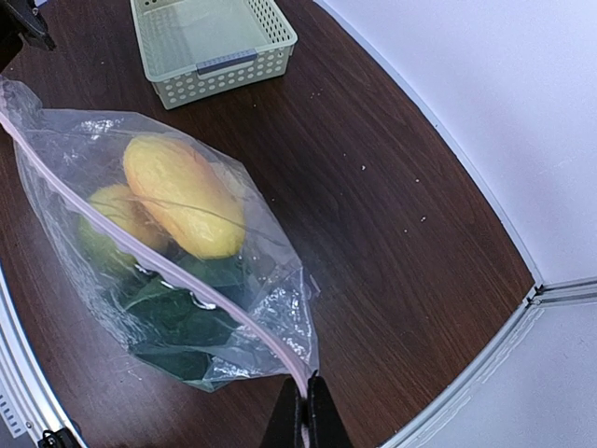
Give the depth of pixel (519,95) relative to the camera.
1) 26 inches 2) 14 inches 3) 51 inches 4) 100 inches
2

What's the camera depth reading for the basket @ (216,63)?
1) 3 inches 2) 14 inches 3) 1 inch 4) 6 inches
2

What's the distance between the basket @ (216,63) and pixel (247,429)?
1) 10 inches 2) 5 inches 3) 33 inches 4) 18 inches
4

